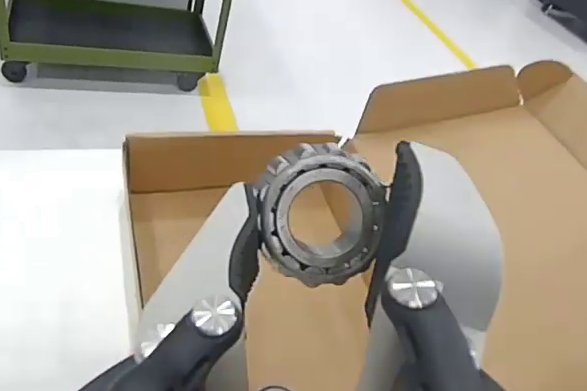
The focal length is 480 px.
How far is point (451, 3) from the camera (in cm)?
298.5
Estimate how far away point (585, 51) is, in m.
3.022
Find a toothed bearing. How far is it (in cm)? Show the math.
Position in the image: (306, 166)
Opposite edges: (320, 144), (320, 284)
Size in pixels = 284 - 144 = 140 px
Actual size ≈ 3.6 cm
Depth = focal length * actual size / size in pixels = 480 * 3.6 / 140 = 12.3 cm
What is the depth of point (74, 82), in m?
1.533
